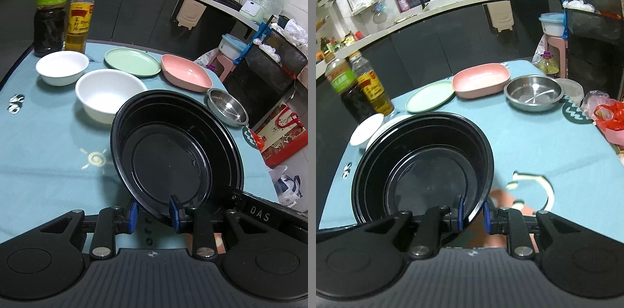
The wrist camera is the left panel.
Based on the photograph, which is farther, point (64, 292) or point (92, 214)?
point (92, 214)

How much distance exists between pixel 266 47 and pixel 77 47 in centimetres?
86.4

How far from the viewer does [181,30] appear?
1283 mm

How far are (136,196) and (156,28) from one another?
5.174ft

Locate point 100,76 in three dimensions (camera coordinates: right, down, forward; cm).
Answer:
(-9.1, -13.3, 27.4)

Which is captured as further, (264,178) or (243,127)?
(243,127)

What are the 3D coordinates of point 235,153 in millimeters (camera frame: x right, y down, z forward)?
(101, -1, 203)

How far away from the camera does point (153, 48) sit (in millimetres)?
1439

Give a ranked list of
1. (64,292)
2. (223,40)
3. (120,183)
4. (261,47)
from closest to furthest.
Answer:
(64,292), (120,183), (261,47), (223,40)

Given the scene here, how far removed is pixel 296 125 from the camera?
0.769 m

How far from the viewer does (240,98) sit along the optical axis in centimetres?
99.5

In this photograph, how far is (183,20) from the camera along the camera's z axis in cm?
110.5

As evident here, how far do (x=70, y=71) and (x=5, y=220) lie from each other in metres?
0.286

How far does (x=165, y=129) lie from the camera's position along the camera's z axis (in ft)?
0.737

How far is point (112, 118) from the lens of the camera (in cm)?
23.7

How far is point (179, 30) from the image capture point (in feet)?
4.191

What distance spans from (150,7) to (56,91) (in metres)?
1.336

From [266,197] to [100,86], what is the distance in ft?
1.247

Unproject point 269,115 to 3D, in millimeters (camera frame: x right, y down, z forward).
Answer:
(761, -260, 972)

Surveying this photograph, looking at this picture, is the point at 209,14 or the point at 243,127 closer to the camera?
the point at 243,127

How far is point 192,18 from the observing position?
3.551 ft

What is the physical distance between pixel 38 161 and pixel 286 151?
3.679 ft

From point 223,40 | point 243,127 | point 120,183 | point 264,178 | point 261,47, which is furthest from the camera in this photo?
point 223,40
